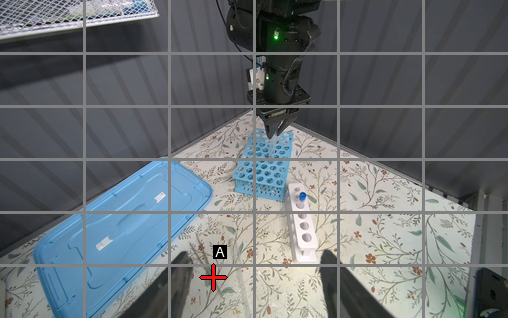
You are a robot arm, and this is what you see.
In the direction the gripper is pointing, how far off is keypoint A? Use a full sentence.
Along where the gripper points, the separation between its tips and keypoint A is 5.9 inches.

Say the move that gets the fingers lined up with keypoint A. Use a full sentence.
For a straight-on approach to keypoint A, shift the end effector 3.0 inches to the left and 10.0 inches down.

